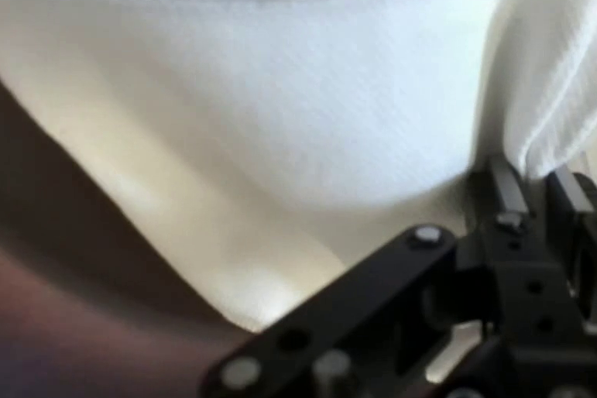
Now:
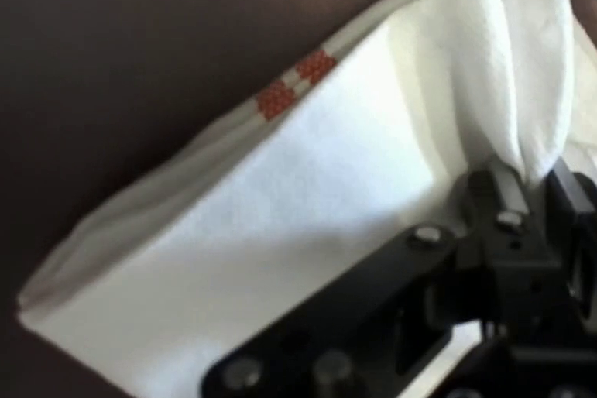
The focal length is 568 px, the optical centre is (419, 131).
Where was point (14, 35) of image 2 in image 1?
out of view
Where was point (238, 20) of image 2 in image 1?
out of view
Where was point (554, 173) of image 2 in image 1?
moved
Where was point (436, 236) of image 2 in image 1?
on the gripper
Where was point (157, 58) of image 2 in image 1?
out of view
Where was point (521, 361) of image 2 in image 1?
on the gripper
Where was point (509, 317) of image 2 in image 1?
on the gripper
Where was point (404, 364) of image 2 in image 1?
on the gripper
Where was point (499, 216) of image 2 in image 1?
on the gripper
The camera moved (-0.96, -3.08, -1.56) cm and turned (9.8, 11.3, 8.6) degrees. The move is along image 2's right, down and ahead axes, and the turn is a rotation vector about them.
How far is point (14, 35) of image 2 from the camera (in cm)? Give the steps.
In image 1: out of view, so can't triangulate
Estimated depth ≈ 14.2 cm
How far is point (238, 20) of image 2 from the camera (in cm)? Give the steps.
In image 1: out of view, so can't triangulate
Estimated depth ≈ 15.5 cm
